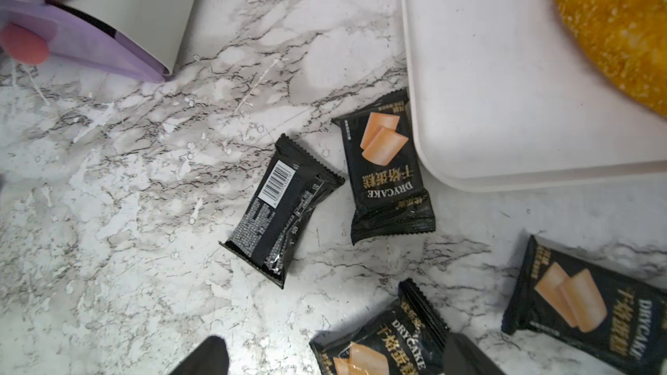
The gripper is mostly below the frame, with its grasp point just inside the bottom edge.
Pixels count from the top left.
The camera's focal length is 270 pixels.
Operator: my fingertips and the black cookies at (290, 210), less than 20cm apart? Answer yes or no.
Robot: yes
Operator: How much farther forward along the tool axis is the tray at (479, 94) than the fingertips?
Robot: 12cm.
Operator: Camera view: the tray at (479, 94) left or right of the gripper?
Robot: That's right.
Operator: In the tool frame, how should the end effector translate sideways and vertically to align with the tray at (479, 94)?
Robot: Move 9cm right and 7cm up.
